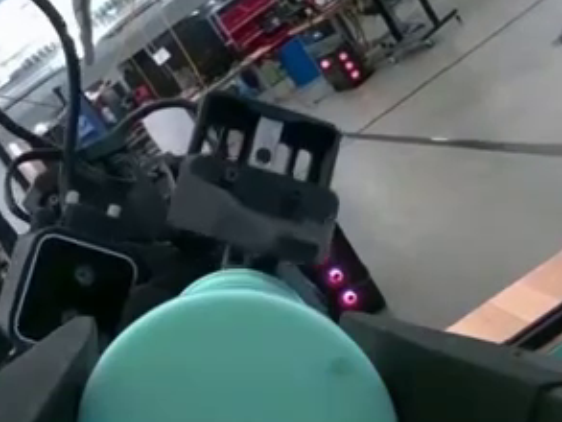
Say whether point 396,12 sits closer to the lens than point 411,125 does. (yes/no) No.
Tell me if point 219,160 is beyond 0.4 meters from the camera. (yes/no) No.
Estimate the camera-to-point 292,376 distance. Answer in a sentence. The camera sees point 292,376 at a depth of 0.084 meters.
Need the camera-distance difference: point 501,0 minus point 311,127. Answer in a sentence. In this image, point 501,0 is behind point 311,127 by roughly 5.611 meters.
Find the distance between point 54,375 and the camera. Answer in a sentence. From the viewpoint of this photo, point 54,375 is 0.075 meters away.
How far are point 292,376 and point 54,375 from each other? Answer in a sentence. Between point 292,376 and point 54,375, the distance is 0.031 meters.
